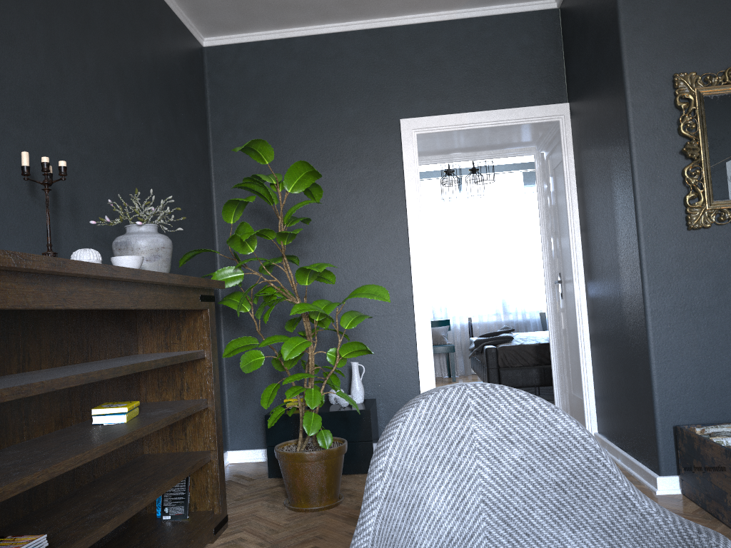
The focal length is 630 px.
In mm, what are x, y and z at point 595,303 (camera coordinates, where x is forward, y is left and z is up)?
(3983, -1444, -123)

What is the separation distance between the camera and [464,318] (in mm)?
8779

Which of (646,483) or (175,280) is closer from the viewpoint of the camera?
(175,280)

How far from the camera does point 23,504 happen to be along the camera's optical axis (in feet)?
6.93

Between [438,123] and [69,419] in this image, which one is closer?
[69,419]

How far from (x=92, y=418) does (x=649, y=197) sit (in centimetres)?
274

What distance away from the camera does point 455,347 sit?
8.73m

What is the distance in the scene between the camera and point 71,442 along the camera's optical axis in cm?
207

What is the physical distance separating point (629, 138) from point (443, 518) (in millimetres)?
2566

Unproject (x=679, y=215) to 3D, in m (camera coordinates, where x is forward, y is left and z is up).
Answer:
(3.10, -1.53, 0.33)

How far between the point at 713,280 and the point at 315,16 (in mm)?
2981

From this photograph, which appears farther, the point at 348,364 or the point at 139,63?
the point at 348,364

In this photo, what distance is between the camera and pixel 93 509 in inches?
84.3

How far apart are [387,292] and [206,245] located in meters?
1.72

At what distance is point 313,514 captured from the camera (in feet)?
10.2

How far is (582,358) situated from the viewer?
4.19 m

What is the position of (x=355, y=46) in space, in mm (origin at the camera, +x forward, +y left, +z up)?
(4434, 73, 1669)

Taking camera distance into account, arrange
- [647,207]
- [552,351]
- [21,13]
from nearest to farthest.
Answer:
1. [21,13]
2. [647,207]
3. [552,351]

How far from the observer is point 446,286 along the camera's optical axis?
8.83m

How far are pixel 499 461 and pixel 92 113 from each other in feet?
8.16

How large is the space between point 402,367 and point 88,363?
2285mm

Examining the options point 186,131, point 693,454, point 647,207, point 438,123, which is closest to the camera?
point 693,454

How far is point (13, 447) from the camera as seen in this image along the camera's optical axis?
205 cm
